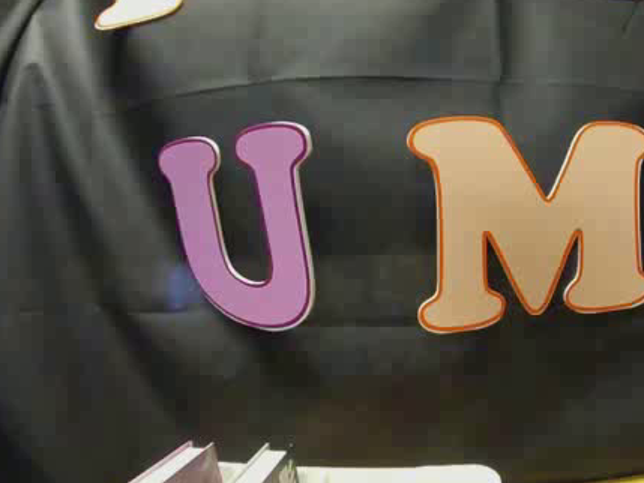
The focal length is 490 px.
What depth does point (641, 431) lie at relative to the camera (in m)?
0.576

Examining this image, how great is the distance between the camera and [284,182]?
0.671 metres

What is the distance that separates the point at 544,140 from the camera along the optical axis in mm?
596

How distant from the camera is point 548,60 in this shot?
0.610m

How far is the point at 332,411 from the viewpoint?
67.4cm

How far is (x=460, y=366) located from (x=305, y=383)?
0.229 m

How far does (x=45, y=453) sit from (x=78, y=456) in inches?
2.41

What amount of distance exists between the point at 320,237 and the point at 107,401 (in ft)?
1.532

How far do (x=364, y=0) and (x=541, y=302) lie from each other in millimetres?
598

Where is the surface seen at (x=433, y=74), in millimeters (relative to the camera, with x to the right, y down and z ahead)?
(146, -277, 643)

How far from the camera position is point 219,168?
70.8 cm

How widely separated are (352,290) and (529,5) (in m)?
0.575

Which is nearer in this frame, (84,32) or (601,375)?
(601,375)

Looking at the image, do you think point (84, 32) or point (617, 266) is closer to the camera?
point (617, 266)

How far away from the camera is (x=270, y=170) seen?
2.216ft

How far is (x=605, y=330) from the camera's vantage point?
59.3cm

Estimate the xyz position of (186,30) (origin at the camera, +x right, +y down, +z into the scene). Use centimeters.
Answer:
(-26.0, -42.4, 76.2)

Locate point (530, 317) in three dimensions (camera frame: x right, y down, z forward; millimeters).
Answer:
(288, 118, 614)

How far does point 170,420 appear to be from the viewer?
719mm

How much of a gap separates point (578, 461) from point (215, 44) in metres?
0.973
